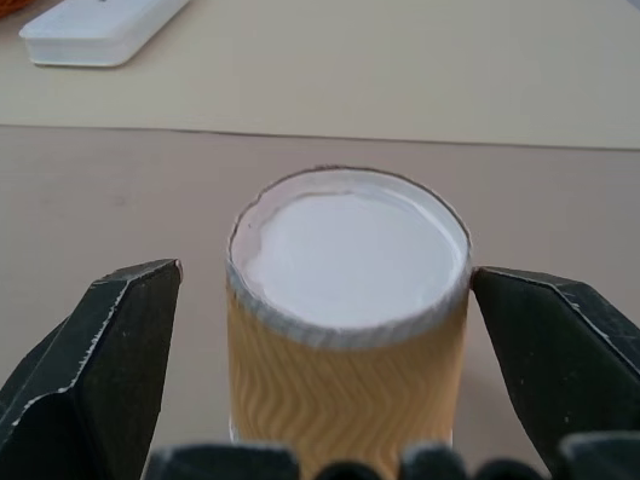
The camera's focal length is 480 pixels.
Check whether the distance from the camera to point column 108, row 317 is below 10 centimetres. yes
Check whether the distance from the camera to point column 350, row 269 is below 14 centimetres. yes
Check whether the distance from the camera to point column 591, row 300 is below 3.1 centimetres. no
